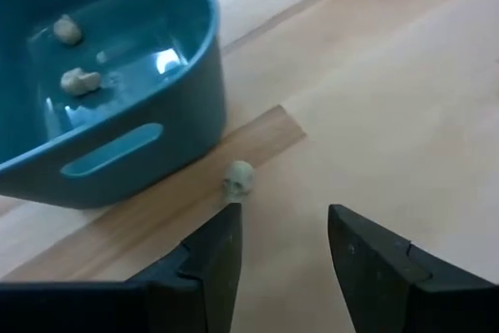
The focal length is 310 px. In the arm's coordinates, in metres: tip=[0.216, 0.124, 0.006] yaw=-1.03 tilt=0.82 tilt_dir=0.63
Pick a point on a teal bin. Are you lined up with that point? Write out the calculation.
Teal bin: pixel (71, 152)
Where the gripper would land if lowered vertically: (287, 230)
Gap right in the image: about -0.060 m
Gap up in the image: about 0.010 m
Image right, in the arm's axes = (cos(yaw), sin(yaw)) = (cos(-1.03), sin(-1.03)) = (0.515, -0.857)
Image up, in the arm's axes = (-sin(yaw), cos(yaw)) = (0.857, 0.515)
Move = gap right * image right + gap up * image up = -0.060 * (0.515, -0.857) + 0.010 * (0.857, 0.515) = (-0.022, 0.057) m
New position = tip + move = (0.216, 0.124) + (-0.022, 0.057) = (0.194, 0.181) m
Length of the move = sqrt((-0.022)^2 + 0.057^2) = 0.061 m
Lined up (within 0.02 m)? 0.061 >= 0.02, so no
